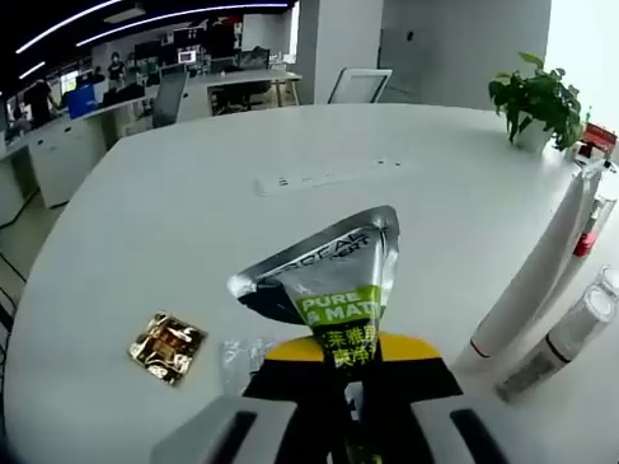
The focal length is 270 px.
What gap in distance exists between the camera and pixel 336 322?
0.098 meters

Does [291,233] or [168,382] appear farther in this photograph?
[291,233]

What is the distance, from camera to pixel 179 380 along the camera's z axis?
0.184 meters

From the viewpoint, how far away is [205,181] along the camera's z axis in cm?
46.0

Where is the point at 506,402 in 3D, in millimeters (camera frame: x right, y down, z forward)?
(155, 151, 145)

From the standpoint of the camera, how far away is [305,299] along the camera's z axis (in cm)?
10.6

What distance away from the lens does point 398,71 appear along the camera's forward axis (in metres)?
2.912

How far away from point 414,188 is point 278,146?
1.041 feet

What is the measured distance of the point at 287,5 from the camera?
411.2cm

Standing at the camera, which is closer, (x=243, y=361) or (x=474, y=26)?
(x=243, y=361)

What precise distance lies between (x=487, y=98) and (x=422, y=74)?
0.954 metres

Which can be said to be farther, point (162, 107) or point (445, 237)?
point (162, 107)

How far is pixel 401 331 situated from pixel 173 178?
0.475 meters

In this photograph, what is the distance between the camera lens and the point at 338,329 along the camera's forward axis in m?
0.097

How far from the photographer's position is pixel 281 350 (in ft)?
0.333

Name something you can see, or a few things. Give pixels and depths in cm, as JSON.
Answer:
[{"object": "gold foil packet", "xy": [169, 347], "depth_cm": 20.8}, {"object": "white table", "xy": [196, 212], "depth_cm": 38.1}, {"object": "potted plant", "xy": [537, 104], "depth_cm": 52.7}, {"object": "power strip", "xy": [323, 177], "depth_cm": 45.8}, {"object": "silver tube", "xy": [342, 276], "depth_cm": 10.8}, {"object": "white tube", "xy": [539, 257], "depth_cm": 10.1}]

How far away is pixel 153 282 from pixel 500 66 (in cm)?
285.6

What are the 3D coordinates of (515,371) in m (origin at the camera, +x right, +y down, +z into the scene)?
(0.147, 0.112, 0.137)
